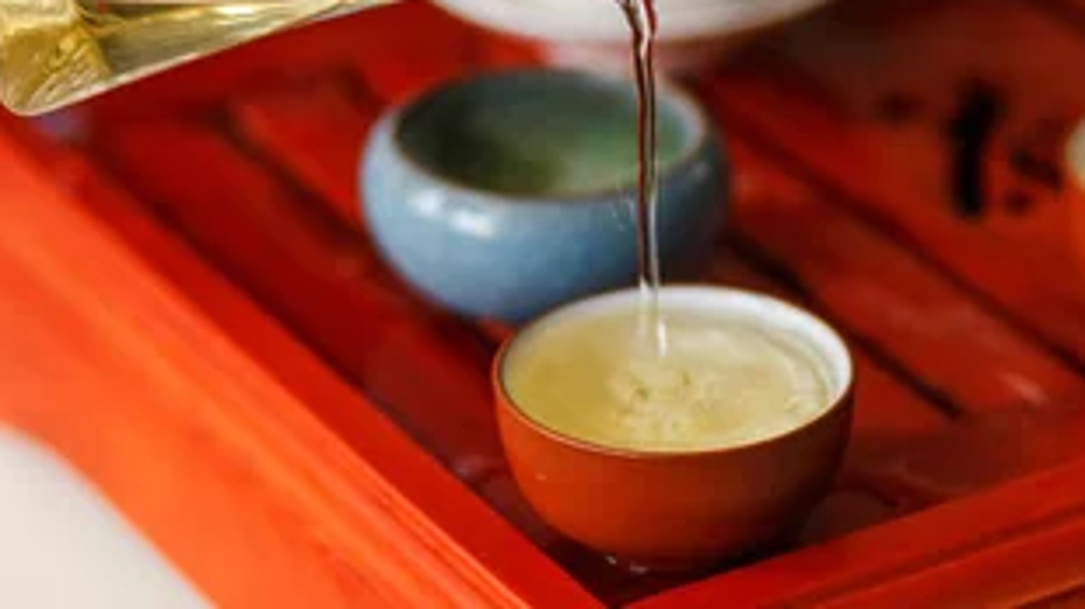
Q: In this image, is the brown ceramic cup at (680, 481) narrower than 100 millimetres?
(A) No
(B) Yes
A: B
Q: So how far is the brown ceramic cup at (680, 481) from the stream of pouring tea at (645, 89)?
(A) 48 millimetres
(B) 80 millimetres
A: B
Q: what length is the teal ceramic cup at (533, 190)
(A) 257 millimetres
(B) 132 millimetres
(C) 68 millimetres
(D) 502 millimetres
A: C
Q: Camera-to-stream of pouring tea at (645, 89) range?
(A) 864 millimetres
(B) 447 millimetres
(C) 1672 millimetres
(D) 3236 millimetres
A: A
